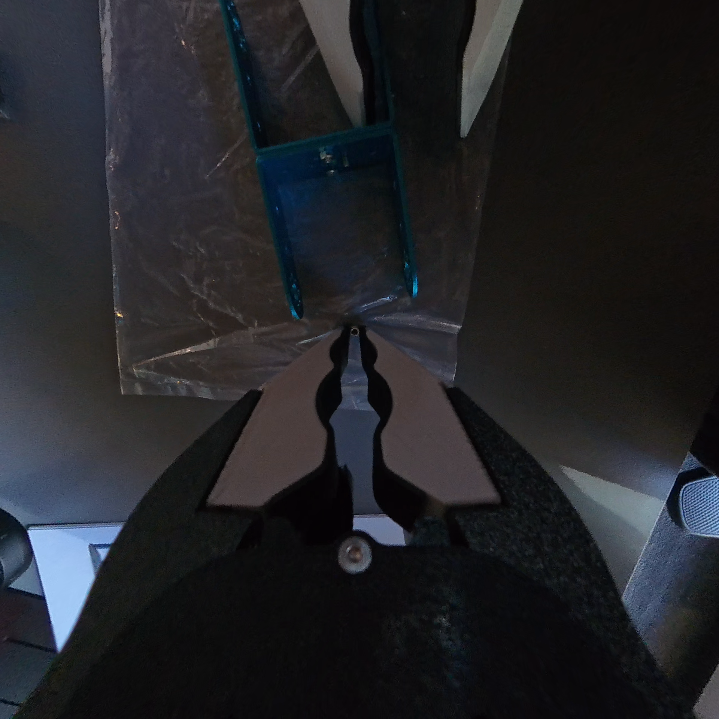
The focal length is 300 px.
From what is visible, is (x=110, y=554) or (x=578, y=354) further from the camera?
(x=578, y=354)

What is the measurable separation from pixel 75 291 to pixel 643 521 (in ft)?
1.09

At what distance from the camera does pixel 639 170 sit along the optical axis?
138 mm

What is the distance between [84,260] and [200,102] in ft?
0.31

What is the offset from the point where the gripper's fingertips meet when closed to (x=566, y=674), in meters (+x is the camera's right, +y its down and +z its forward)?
(0.027, 0.056, -0.113)

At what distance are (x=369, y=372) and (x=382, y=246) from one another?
0.209 ft

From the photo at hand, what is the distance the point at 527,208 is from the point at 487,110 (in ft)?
0.15

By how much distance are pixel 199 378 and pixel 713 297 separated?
26.4 cm

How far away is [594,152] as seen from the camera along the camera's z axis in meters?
0.14

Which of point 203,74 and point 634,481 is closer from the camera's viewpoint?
point 203,74

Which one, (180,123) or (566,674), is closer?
(566,674)

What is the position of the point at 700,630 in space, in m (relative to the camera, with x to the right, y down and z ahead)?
(1.246, 0.991, 1.104)

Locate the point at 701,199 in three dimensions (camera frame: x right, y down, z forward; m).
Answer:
(0.159, -0.075, 0.140)

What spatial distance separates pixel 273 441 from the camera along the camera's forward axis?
3.03 inches

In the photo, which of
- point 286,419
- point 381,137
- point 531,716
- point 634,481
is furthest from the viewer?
point 634,481

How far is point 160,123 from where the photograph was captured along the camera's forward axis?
138 millimetres

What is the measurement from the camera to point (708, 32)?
127mm

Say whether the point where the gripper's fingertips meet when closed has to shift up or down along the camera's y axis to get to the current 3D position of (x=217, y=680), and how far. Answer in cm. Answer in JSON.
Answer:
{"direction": "down", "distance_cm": 5.6}

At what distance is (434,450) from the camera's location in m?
0.07

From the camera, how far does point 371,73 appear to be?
0.368ft

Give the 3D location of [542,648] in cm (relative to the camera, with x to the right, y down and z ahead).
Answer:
(2.5, 4.0, 4.2)

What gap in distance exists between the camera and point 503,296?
0.495 feet

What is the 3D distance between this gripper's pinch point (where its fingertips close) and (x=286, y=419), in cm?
7.8

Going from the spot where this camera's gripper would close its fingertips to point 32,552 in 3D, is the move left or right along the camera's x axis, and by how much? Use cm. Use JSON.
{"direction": "left", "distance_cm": 19.9}

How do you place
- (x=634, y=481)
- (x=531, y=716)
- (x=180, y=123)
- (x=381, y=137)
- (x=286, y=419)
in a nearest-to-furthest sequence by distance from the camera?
(x=531, y=716), (x=286, y=419), (x=381, y=137), (x=180, y=123), (x=634, y=481)

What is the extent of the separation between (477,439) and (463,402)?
14mm

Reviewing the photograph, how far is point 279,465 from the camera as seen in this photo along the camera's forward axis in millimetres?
71
